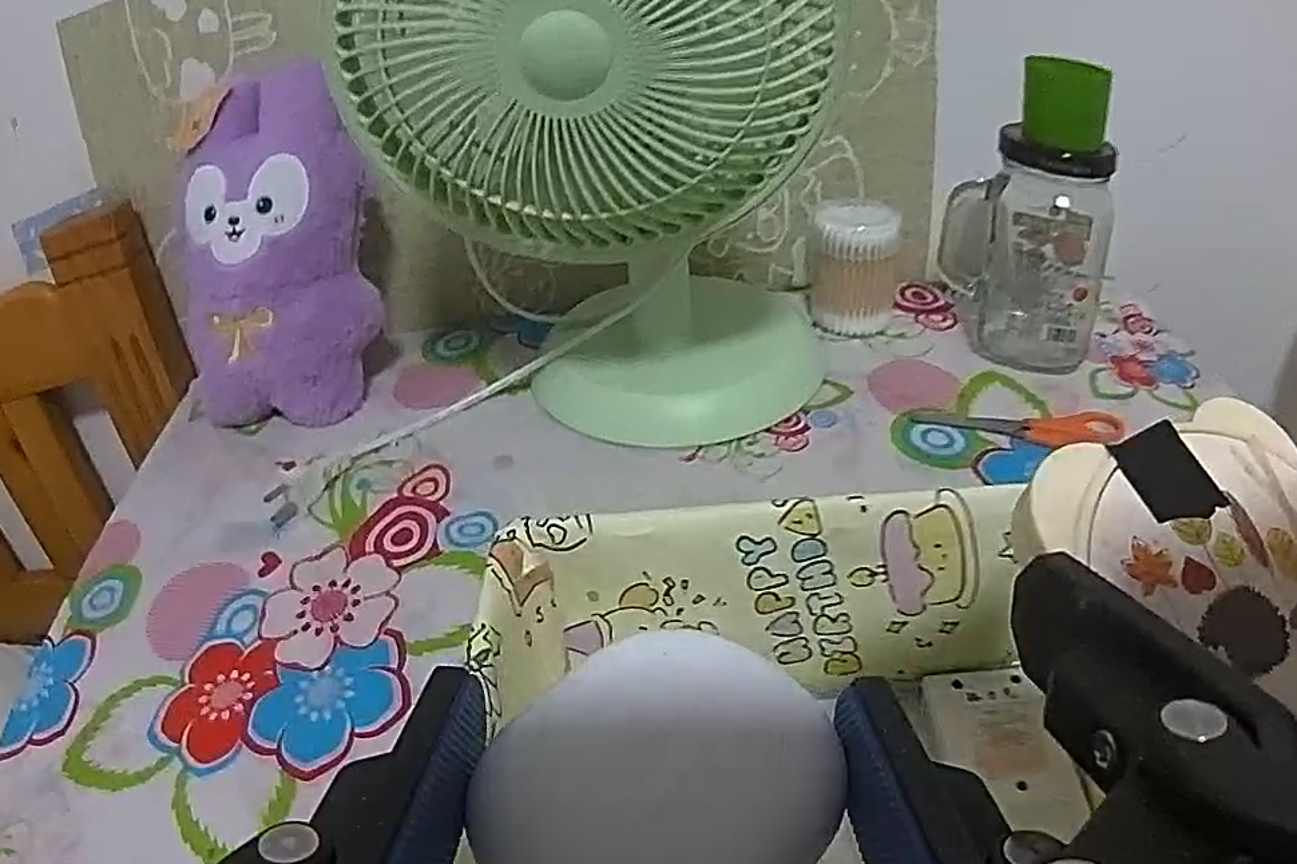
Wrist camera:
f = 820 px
If y increases upward from the bottom of the image, is the y of the purple plush toy minus the y of the green desk fan negative or positive? -> Negative
If a photographer sorted just the green desk fan and the purple plush toy into near and far layers, would the purple plush toy go in the background or the foreground? -> The background
Suppose you skip the green desk fan except when it is nearer the camera than the purple plush toy. Do you skip the green desk fan? -> No
Which edge of the photo, left or right, is the cotton-swab tub at pixel (856, 268) nearer to? -> Right
If a tool must reach the green desk fan from the side facing the purple plush toy, is that left or right, from the camera's view? -> Left
Suppose you tipped the photo onto its side so its top edge faced right. Which of the green desk fan or the purple plush toy would sit nearer the right edge? -> The green desk fan
